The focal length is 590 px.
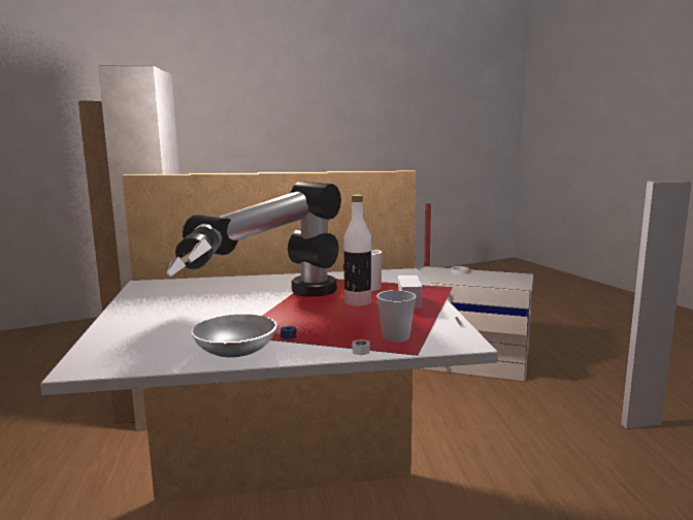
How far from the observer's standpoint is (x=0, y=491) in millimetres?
2306

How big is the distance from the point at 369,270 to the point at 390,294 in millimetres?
228

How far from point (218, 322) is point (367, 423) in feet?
3.427

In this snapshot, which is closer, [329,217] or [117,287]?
[329,217]

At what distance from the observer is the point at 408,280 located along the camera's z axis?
65.17 inches

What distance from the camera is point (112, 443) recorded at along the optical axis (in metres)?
2.625

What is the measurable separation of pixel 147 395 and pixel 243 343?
1.037 metres

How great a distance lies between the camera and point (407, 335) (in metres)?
1.370

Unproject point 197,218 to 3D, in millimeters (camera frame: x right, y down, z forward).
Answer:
(-410, -115, 1650)

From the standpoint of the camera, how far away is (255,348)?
1.272 meters

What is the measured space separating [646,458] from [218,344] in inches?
79.14

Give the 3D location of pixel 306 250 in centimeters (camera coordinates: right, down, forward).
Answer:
(-11.3, -2.8, 170.0)

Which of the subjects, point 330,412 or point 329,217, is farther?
point 330,412

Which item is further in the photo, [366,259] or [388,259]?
[388,259]

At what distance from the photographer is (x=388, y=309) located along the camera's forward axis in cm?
133.8

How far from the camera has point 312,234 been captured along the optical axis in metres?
1.706

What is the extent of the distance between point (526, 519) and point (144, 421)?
1.689 meters

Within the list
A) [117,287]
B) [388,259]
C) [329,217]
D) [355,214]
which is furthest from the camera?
[117,287]

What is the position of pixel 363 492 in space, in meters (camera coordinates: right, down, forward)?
(0.065, 0.879, 2.230)

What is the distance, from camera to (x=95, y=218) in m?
2.563

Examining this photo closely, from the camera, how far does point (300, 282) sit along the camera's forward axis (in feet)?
5.725

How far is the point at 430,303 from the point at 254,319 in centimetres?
50.9

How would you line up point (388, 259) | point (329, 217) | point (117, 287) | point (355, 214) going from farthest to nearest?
point (117, 287) > point (388, 259) > point (329, 217) > point (355, 214)
